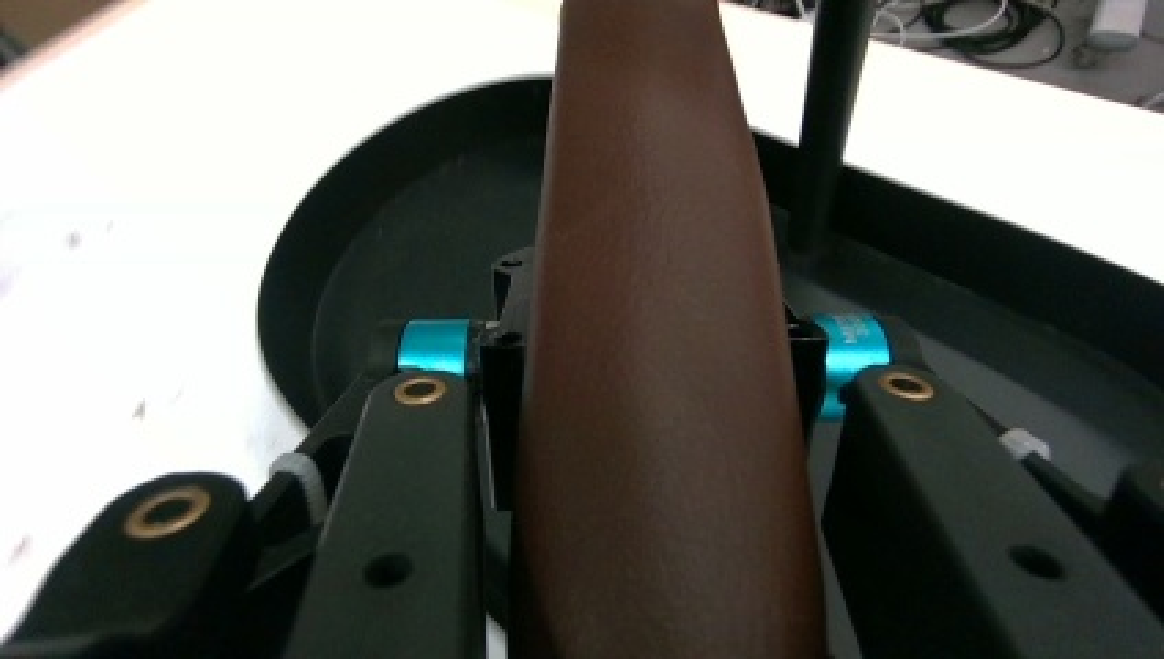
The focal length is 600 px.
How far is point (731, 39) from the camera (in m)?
0.266
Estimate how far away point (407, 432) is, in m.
0.068
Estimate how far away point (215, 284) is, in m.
0.235
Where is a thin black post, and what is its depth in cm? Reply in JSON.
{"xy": [813, 185], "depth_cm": 17.1}
